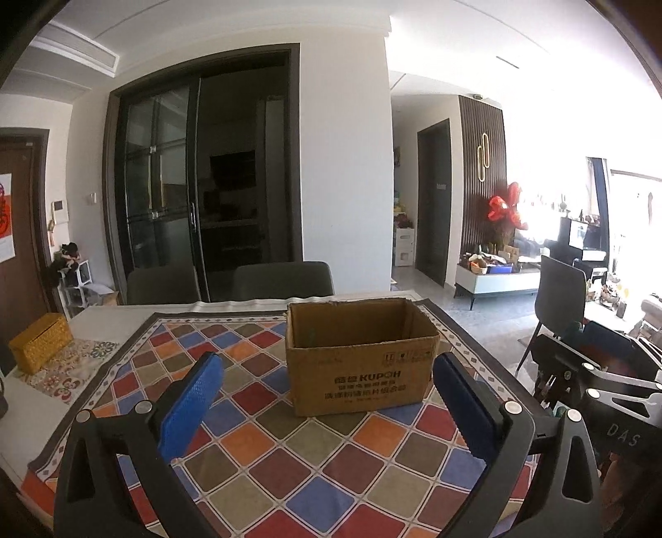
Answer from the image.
- Distance from camera to the open brown cardboard box at pixel (x=360, y=364): does it exceed 20in?
= no
- Tell me the distance from the viewpoint to the colourful diamond-patterned cloth at pixel (x=290, y=464). In inches, please. Just the number.
= 11.6
- camera to the spot at (x=288, y=344) distance pls
In inches, please. Just the number.
= 13.4
- Out of the spot at (x=159, y=306) and the spot at (x=348, y=469), which is closer in?
= spot at (x=348, y=469)
- What's the z-distance of the spot at (x=441, y=275) from the camera? In inches, please. Just the number.
= 121.1
- Camera-to-spot at (x=383, y=171) range? In inches, please. Just the number.
= 58.7
- Give the depth of the spot at (x=289, y=368) relative to the camera. In inches, please. Just the number.
= 13.5
